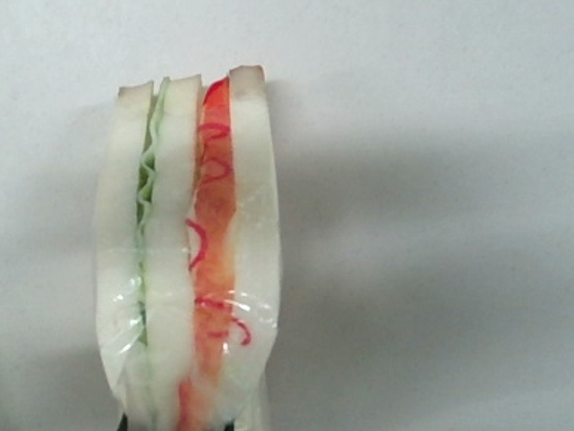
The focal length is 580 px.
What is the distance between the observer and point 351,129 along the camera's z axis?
0.709ft

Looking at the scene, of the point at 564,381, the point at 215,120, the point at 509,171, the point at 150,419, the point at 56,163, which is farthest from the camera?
the point at 564,381

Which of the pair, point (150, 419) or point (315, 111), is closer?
point (150, 419)

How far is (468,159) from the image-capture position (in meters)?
0.224

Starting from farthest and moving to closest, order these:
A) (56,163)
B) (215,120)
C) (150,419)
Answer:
(56,163) → (215,120) → (150,419)

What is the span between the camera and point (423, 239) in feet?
0.750

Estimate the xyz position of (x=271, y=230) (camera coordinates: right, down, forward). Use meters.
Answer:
(-0.004, 0.004, 0.148)

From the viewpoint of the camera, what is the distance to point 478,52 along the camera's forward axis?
21.7 centimetres

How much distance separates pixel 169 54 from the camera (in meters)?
0.202

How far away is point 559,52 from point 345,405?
0.516ft

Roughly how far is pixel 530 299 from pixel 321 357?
0.087m

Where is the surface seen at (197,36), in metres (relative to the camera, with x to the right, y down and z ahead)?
(-0.032, -0.063, 0.202)

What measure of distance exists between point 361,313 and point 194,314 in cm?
10.9

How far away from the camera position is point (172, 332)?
13.4cm

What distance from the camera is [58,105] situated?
0.200 meters

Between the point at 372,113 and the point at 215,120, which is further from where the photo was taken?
the point at 372,113

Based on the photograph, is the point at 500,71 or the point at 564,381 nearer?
the point at 500,71

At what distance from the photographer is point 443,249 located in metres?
0.230

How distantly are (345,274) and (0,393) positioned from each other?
0.146 meters

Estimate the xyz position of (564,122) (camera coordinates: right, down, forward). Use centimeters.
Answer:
(10.3, -3.5, 22.6)

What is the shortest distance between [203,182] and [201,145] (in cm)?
1.2

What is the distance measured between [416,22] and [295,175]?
6.9cm

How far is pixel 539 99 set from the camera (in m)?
0.223
